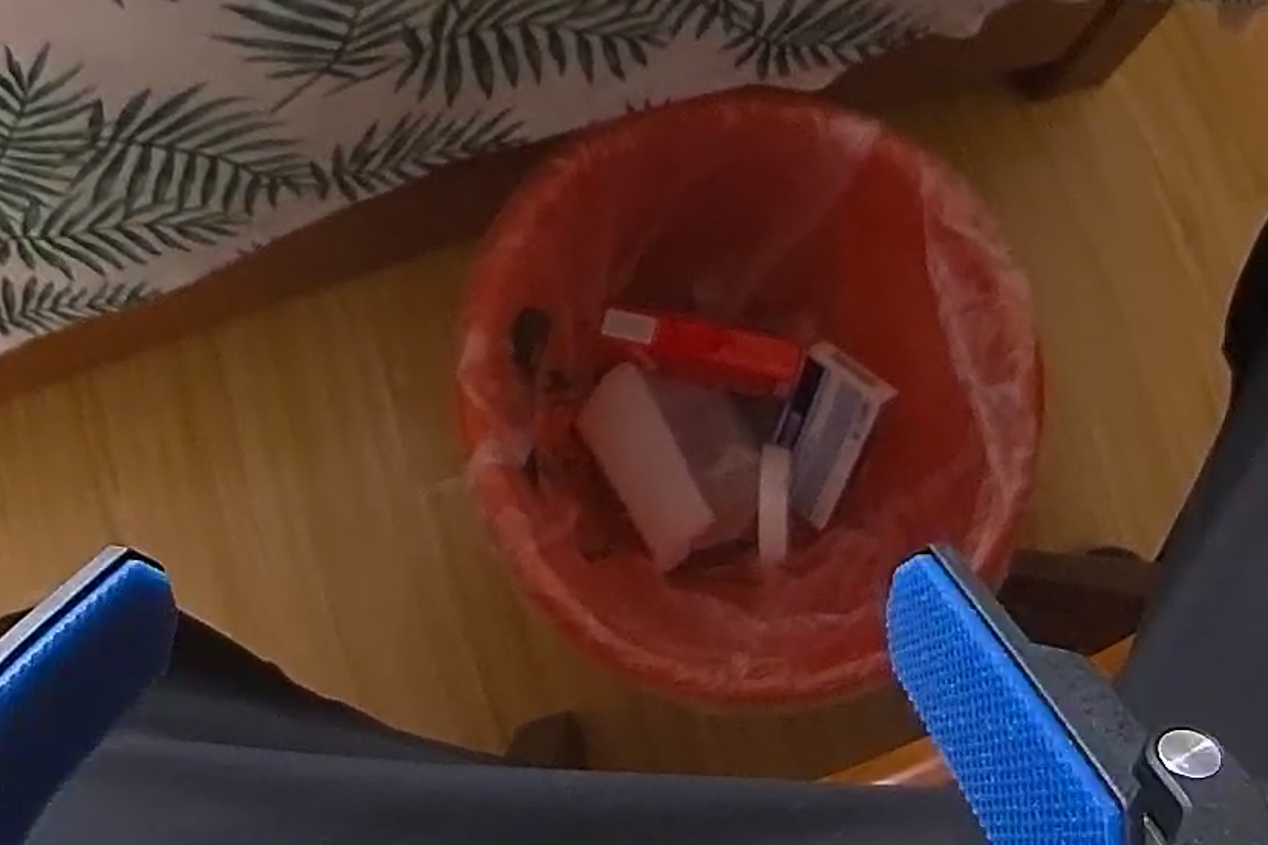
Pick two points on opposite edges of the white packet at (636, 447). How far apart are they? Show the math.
Real span ≈ 12.8 cm
Endpoints: (600, 380), (692, 550)
Apparent span = √((692 - 600)² + (550 - 380)²) = 193 px
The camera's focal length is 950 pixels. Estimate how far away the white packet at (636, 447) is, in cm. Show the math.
Depth = focal length · real span / apparent span = 950 · 12.8 / 193 = 63.0 cm
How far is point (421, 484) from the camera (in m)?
0.745
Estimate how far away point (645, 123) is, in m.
0.476
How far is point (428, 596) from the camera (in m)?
0.727
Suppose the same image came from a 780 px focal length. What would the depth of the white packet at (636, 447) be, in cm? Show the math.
Depth = focal length · real span / apparent span = 780 · 12.8 / 193 = 51.7 cm
